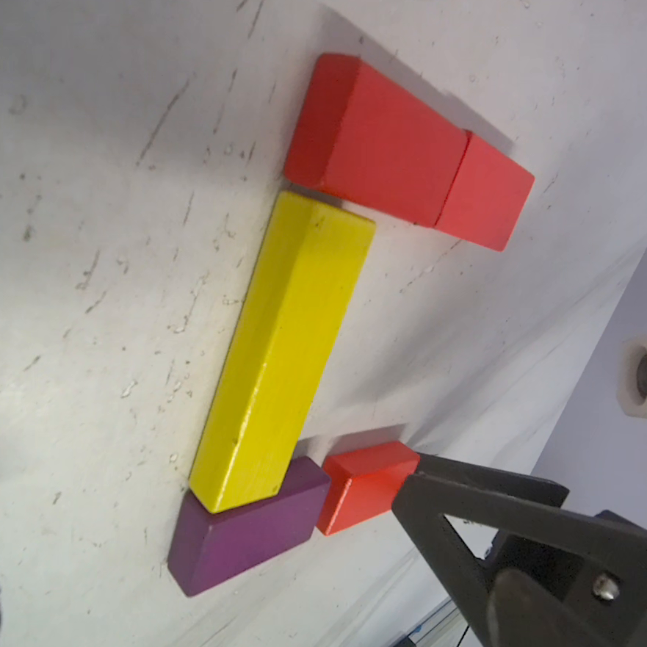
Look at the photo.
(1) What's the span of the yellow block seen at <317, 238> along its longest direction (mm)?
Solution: 88
